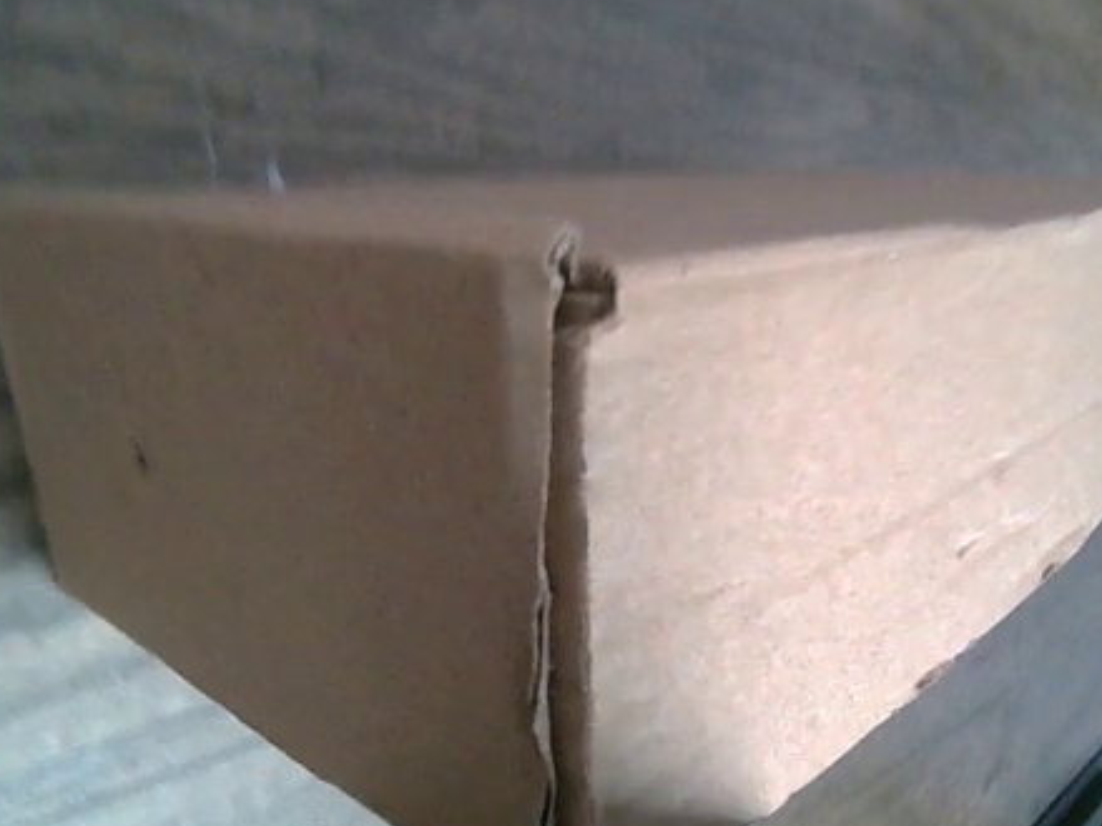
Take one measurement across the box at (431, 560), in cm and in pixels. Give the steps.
Actual size: about 14.7 cm
Edges: (55, 568), (1074, 547)
Apparent size = sqrt((1074 - 55)^2 + (568 - 547)^2) = 1019 px
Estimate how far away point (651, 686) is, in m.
0.072
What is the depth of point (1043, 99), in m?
0.361
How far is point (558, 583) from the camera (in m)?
0.064
